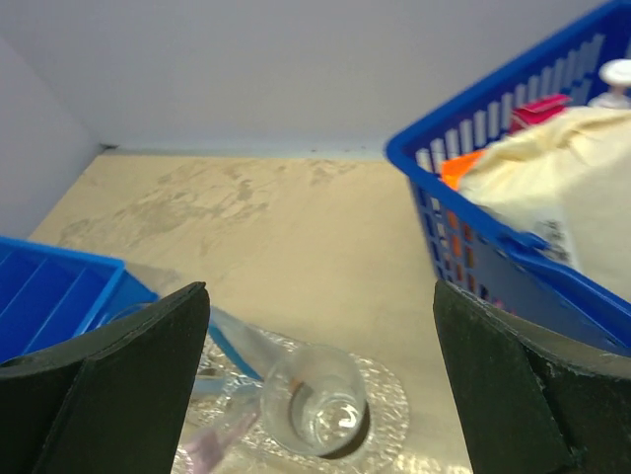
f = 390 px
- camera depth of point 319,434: 382 mm
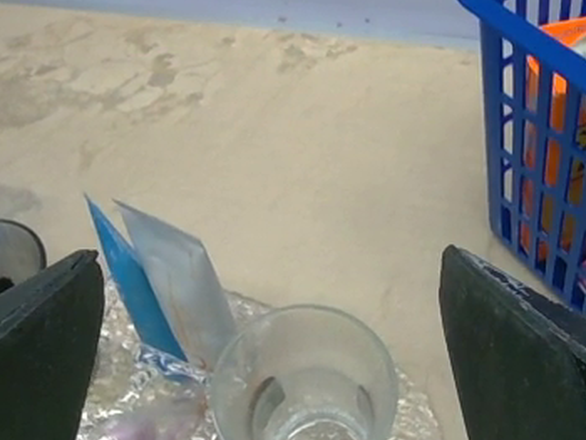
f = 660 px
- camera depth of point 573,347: 91 mm
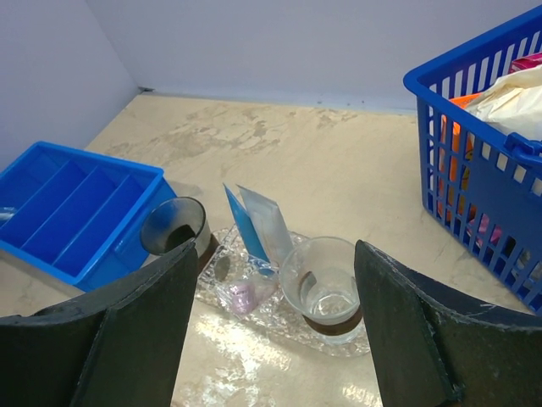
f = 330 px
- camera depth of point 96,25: 758 mm
